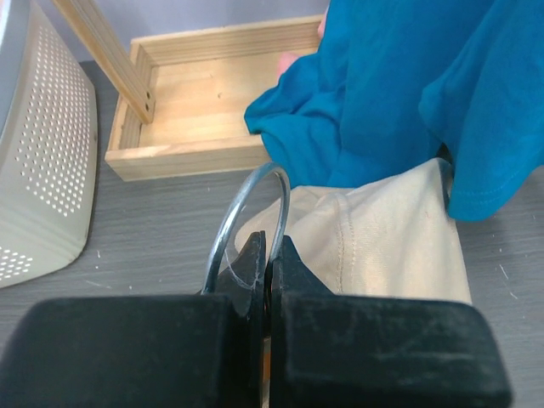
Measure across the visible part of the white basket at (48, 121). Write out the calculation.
Real span ~ 33.0 cm
Edge pixels: (48, 20), (48, 272)
Span in pixels = 272 - 20 = 252 px
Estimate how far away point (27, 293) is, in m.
0.406
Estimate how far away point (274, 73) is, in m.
0.527
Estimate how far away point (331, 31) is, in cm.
41.4
